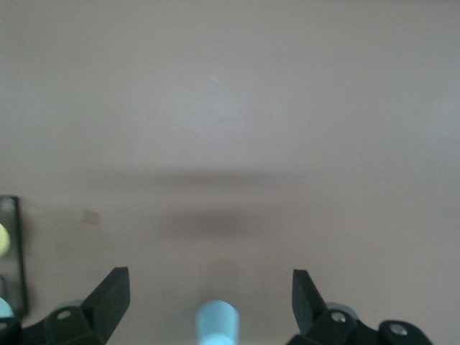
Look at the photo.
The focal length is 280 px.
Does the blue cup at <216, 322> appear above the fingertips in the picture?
no

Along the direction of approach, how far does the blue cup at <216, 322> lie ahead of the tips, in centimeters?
27.9

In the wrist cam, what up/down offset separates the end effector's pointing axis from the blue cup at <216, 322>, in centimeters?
down: 22.5

